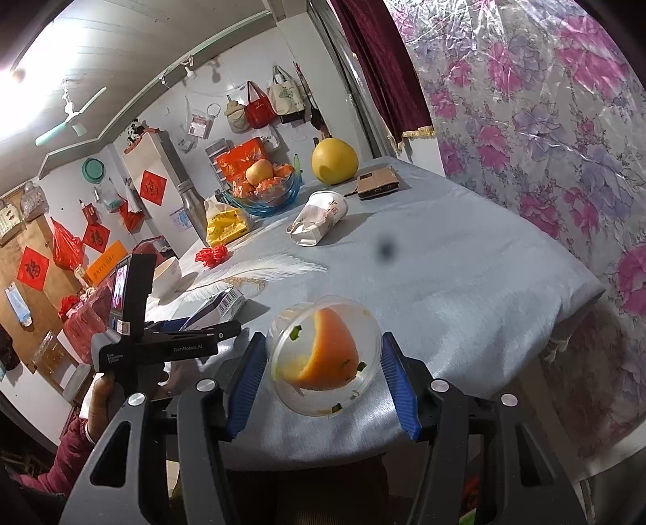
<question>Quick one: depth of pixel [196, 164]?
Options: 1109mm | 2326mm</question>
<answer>2326mm</answer>
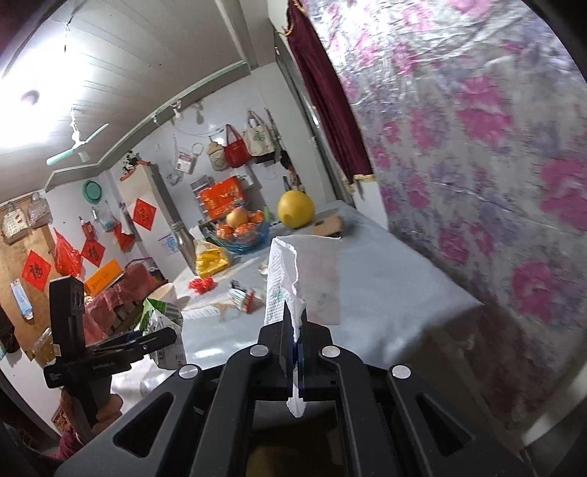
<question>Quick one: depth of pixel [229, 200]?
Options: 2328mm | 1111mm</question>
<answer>2328mm</answer>
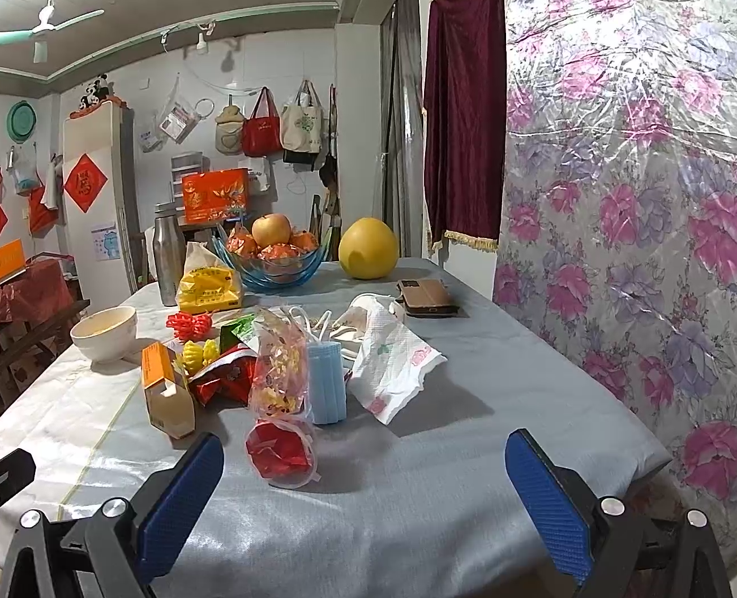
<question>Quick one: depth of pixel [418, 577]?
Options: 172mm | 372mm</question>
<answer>172mm</answer>
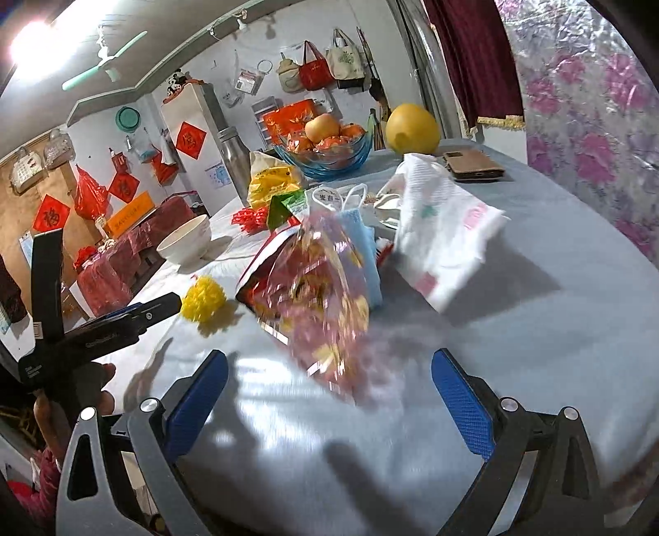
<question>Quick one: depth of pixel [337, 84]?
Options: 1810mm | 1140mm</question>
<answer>1810mm</answer>
